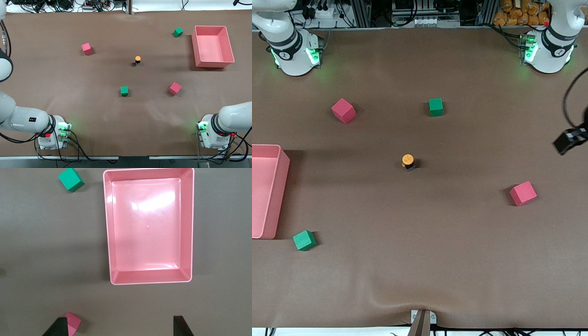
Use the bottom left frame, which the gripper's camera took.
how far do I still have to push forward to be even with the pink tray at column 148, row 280 37cm.
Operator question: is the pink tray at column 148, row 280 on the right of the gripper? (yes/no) Yes.
